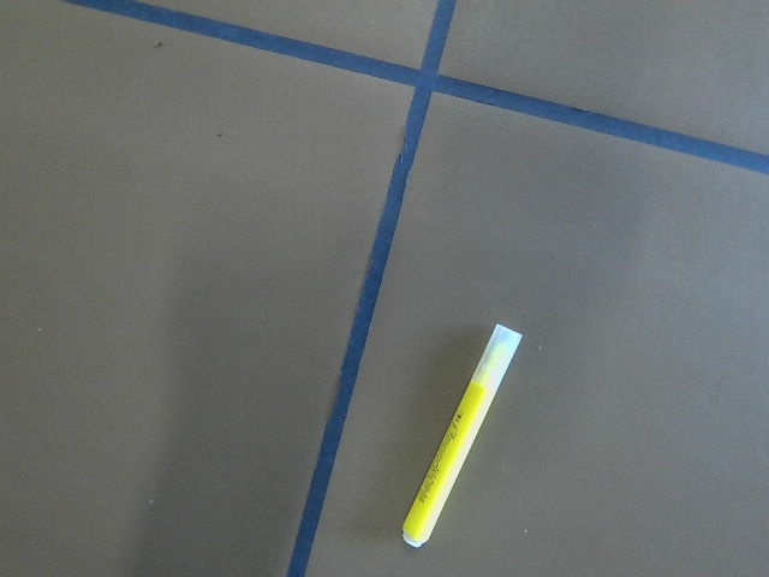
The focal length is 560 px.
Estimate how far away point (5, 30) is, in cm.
33.0
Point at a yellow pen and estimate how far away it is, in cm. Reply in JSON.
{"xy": [454, 445], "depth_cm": 31.3}
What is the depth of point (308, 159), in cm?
32.5
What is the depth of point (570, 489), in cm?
32.0
